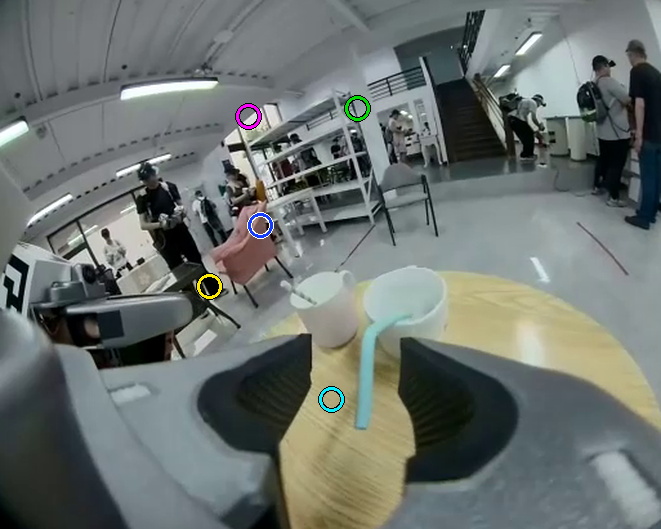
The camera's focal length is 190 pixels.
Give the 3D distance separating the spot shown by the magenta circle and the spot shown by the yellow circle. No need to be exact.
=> around 3.6 m
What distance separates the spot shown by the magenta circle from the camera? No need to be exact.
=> around 3.4 m
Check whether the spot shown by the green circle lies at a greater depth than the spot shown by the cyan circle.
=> yep
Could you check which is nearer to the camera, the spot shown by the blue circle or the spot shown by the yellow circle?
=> the spot shown by the blue circle
